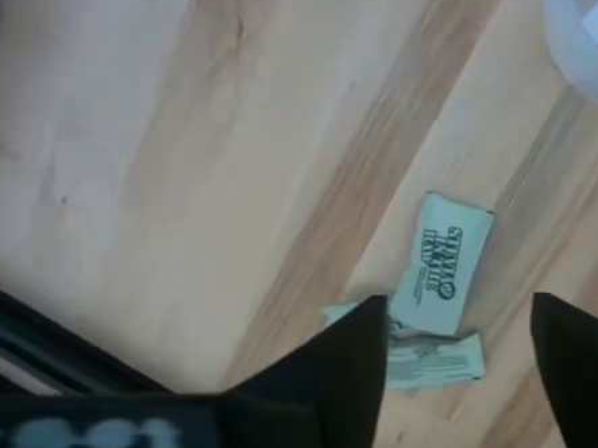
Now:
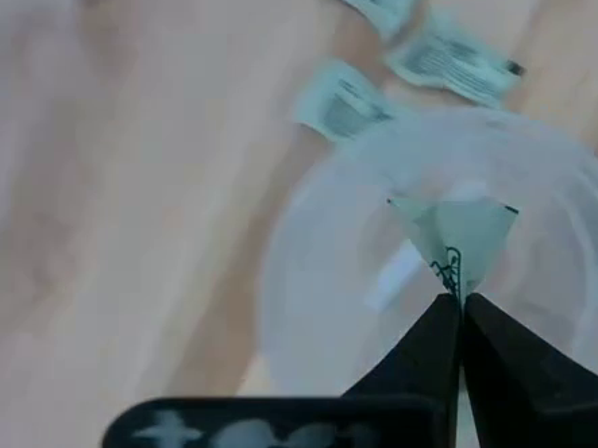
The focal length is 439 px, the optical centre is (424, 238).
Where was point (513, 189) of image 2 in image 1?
out of view
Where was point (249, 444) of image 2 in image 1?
on the gripper
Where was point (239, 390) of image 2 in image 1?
[417, 152]
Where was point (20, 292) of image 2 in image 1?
[222, 40]
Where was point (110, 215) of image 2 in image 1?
out of view
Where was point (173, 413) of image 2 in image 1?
on the gripper
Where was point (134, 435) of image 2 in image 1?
on the gripper
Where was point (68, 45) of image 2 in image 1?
out of view
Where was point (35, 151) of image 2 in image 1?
out of view
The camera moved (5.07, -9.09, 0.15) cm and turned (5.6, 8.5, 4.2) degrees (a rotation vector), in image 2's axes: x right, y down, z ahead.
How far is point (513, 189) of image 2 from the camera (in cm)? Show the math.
Same point in image 1: out of view, so can't triangulate
Estimated depth ≈ 19.8 cm
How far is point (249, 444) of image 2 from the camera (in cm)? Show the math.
Same point in image 1: it moves with the camera, so can't triangulate
Estimated depth ≈ 3.5 cm
